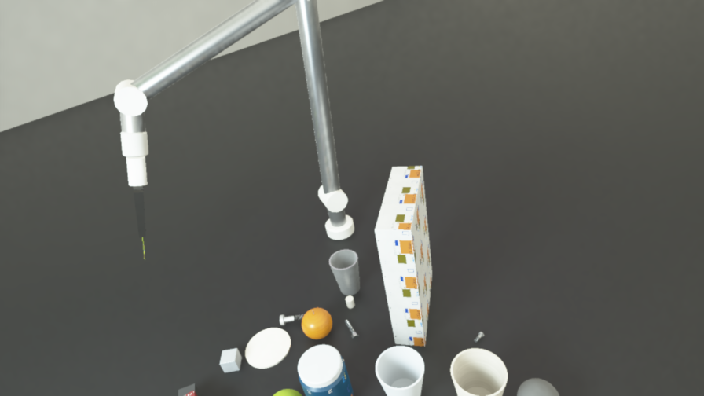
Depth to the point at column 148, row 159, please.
roughly 1.866 m
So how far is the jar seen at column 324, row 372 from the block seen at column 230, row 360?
roughly 0.254 m
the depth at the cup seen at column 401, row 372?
roughly 0.787 m
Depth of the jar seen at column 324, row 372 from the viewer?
roughly 0.710 m
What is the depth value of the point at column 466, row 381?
roughly 0.745 m
